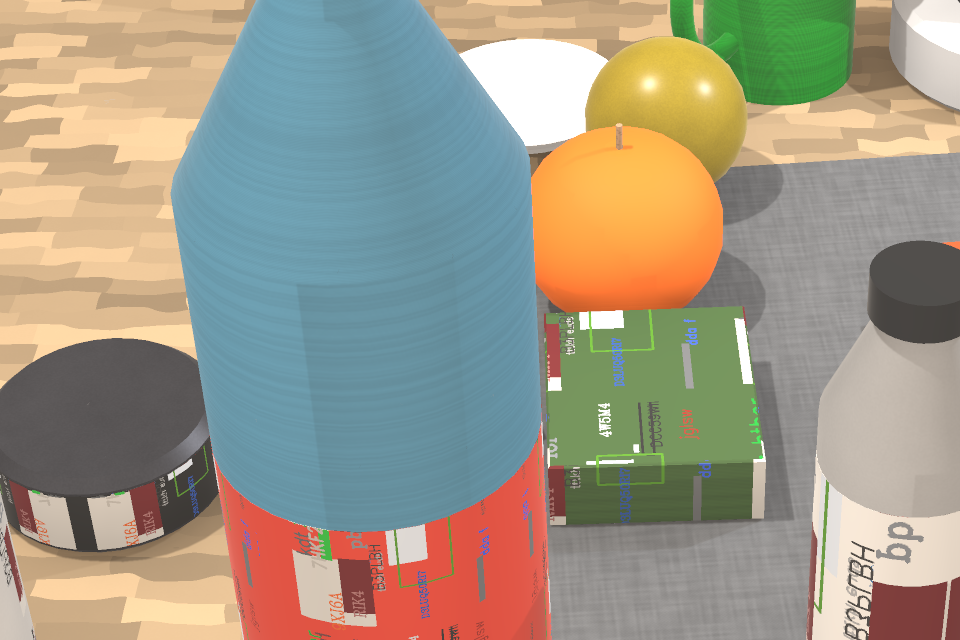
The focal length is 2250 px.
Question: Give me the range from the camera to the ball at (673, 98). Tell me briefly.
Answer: The ball at (673, 98) sits 894 mm from the camera.

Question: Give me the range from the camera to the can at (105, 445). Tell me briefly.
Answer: The can at (105, 445) sits 783 mm from the camera.

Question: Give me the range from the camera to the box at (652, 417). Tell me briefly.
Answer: The box at (652, 417) sits 787 mm from the camera.

